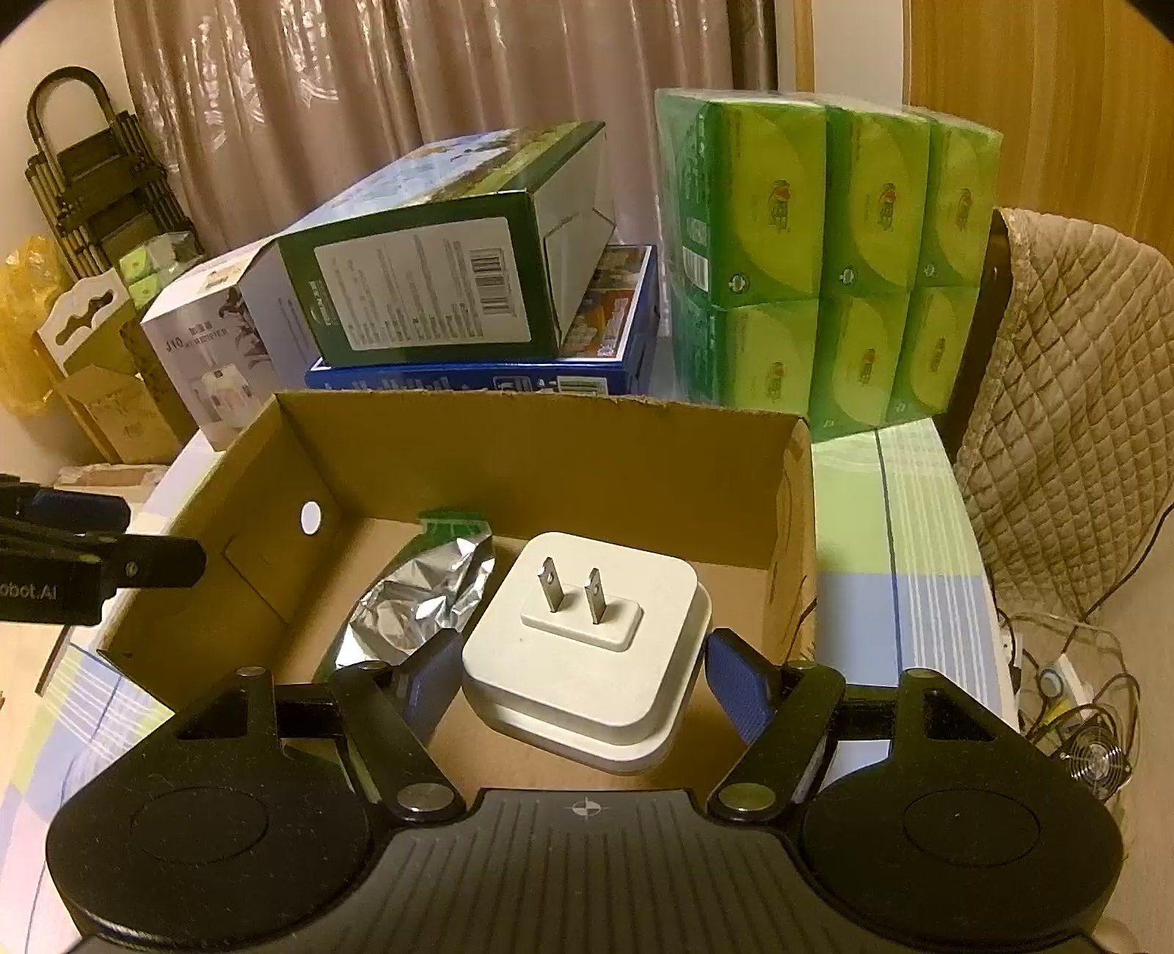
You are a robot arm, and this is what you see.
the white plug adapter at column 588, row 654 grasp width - 5 cm
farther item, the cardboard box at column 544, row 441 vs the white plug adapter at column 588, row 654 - the cardboard box
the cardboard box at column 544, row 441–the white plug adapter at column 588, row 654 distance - 19 cm
